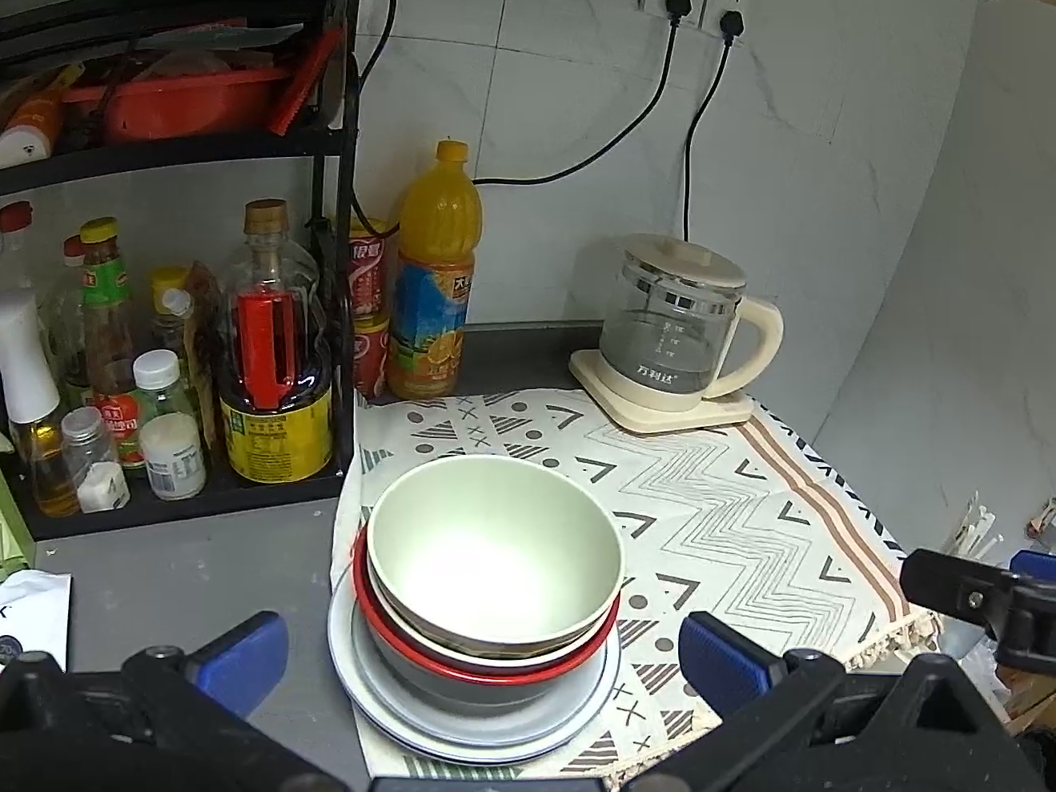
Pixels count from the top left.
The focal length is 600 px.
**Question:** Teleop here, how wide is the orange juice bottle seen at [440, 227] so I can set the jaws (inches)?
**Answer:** 2.8 inches

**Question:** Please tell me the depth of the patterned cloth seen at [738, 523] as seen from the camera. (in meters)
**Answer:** 0.568 meters

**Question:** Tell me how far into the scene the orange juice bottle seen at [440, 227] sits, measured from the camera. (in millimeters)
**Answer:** 521 millimeters

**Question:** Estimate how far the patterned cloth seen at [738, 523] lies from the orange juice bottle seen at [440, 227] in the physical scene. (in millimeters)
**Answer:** 412 millimeters

